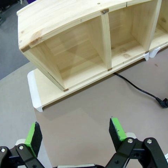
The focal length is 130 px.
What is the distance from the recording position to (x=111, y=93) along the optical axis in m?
0.513

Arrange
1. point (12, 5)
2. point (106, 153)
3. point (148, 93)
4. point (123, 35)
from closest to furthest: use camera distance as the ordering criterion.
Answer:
point (106, 153)
point (148, 93)
point (123, 35)
point (12, 5)

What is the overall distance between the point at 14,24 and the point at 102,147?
3153mm

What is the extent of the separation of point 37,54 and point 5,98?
71.13 inches

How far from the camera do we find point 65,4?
0.277m

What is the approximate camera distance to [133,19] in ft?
1.460

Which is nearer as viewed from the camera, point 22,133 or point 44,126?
point 44,126

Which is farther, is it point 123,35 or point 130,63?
point 123,35

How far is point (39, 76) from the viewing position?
0.561m

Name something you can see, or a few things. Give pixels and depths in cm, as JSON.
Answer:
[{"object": "plug", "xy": [164, 102], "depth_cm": 42.2}]

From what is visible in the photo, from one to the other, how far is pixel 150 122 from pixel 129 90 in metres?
0.157

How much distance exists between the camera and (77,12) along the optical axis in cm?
25.3

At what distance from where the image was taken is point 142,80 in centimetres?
50.4

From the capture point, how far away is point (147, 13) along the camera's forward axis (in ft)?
1.102

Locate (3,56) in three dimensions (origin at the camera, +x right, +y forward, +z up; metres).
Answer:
(-1.584, 2.096, 0.539)

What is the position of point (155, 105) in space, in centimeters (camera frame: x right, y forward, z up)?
(28.8, 45.3, -8.6)

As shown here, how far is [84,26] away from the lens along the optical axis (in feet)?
1.592

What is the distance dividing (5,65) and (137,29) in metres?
2.234
